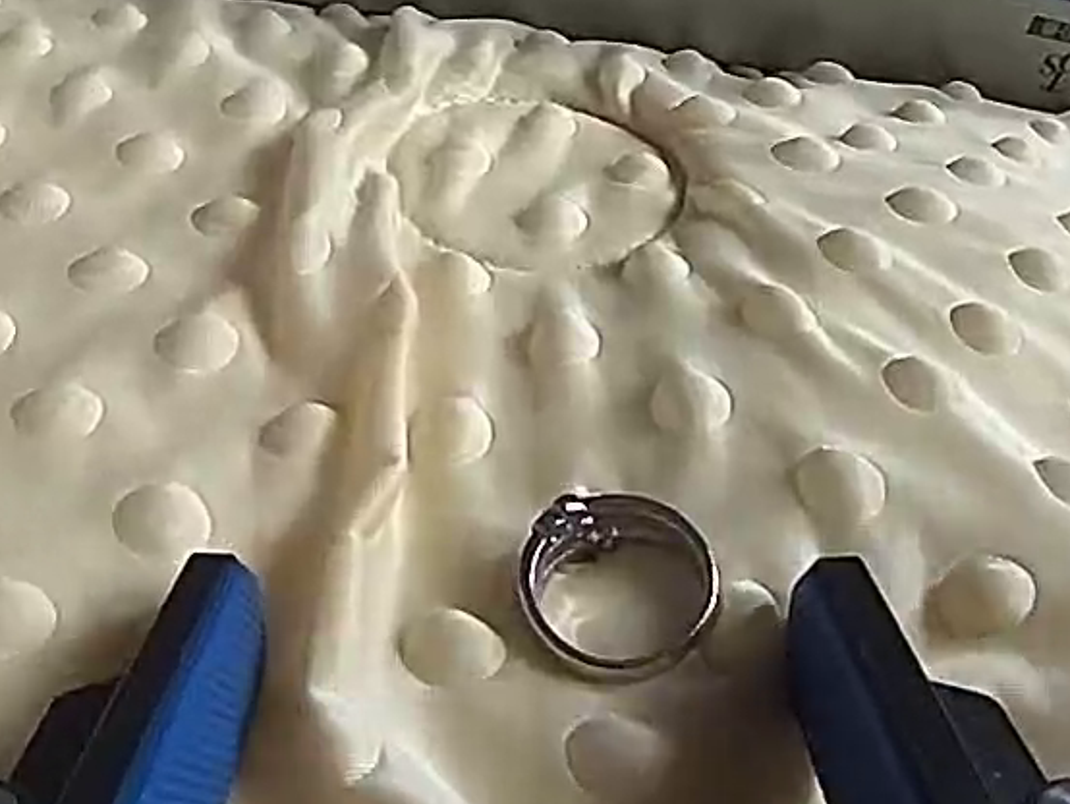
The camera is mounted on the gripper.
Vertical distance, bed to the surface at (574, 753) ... 0 cm.
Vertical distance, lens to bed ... 10 cm.
